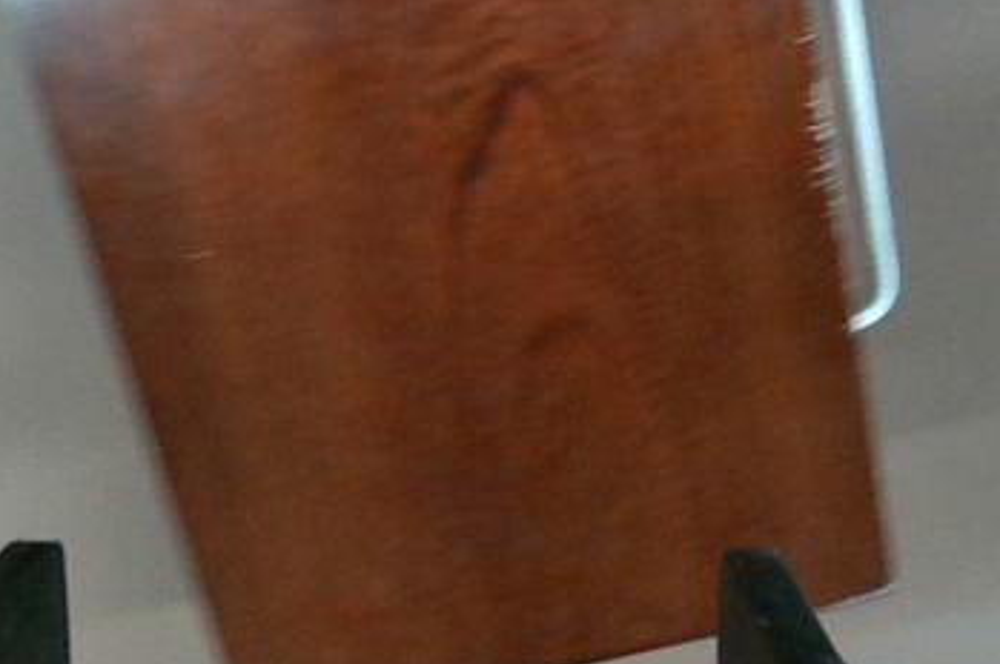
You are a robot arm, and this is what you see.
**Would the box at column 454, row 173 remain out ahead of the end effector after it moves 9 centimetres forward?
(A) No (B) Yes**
B

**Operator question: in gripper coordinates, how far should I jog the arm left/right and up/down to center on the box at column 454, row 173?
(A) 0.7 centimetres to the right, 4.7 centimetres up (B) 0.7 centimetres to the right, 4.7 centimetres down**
A

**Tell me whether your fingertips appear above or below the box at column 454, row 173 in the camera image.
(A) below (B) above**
A

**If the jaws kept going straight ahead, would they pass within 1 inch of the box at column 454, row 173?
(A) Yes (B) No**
B

